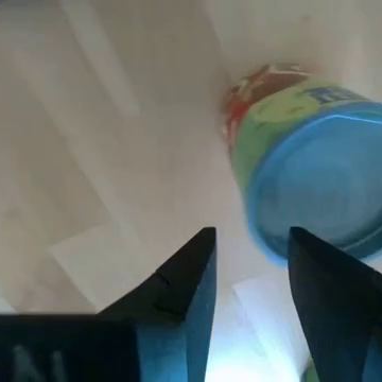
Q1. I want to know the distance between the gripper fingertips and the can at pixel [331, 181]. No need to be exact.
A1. 0.04 metres

